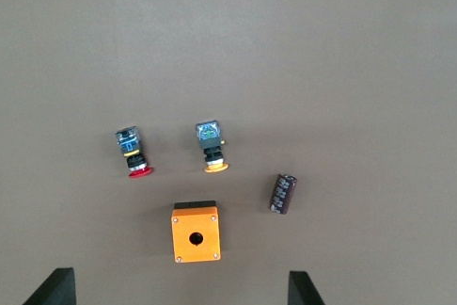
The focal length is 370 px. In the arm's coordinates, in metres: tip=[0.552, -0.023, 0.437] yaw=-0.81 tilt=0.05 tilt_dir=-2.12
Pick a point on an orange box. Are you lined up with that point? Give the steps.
Orange box: at (195, 220)
Where the gripper would land: (196, 139)
Error right in the picture ≈ -0.003 m
Error up in the picture ≈ -0.118 m
Picture right, in the arm's axes = (cos(yaw), sin(yaw)) = (cos(-0.81), sin(-0.81)) = (0.689, -0.724)
Picture up, in the arm's axes = (-sin(yaw), cos(yaw)) = (0.724, 0.689)
Move = error right × picture right + error up × picture up = -0.003 × (0.689, -0.724) + (-0.118) × (0.724, 0.689) = (-0.087, -0.079) m
New position = tip + move = (0.552, -0.023) + (-0.087, -0.079) = (0.465, -0.102) m
Distance to move = √((-0.087)² + (-0.079)²) = 0.118 m
Lined up (within 0.02 m)? 0.118 ≥ 0.02, so no
